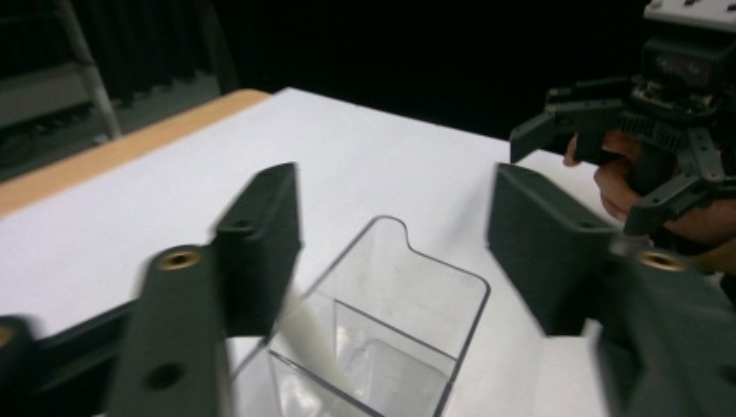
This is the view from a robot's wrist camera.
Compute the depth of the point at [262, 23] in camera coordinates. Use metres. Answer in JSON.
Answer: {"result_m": 1.184}
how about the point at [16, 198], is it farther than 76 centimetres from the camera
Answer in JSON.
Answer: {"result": false}
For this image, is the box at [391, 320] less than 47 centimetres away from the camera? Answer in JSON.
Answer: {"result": true}
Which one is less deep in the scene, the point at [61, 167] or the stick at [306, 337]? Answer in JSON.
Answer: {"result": "stick at [306, 337]"}
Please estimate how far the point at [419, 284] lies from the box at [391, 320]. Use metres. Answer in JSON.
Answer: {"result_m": 0.036}
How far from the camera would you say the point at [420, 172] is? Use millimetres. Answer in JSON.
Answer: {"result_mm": 420}
